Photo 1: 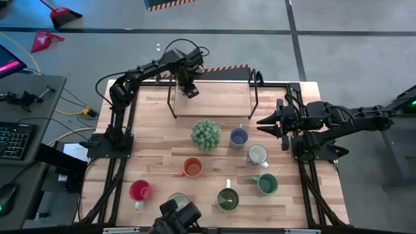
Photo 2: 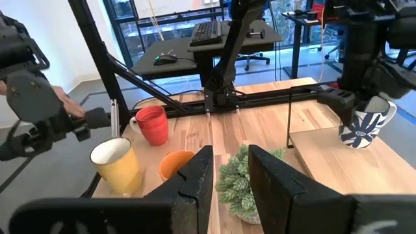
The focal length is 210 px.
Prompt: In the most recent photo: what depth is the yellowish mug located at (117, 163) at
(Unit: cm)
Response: 45.0

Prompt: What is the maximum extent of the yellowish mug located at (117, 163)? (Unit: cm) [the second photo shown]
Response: 14.1

